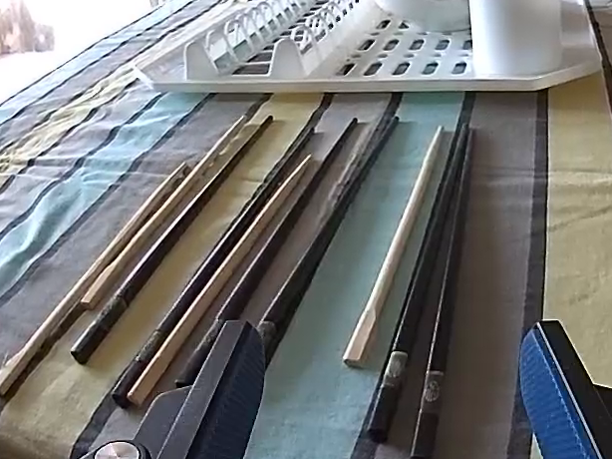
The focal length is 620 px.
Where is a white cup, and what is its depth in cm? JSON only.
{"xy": [516, 19], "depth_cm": 40.7}
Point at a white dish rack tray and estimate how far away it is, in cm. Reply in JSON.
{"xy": [317, 51], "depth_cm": 49.2}
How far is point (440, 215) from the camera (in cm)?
30.4
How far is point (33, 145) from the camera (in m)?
0.435
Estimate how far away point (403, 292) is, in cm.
26.2
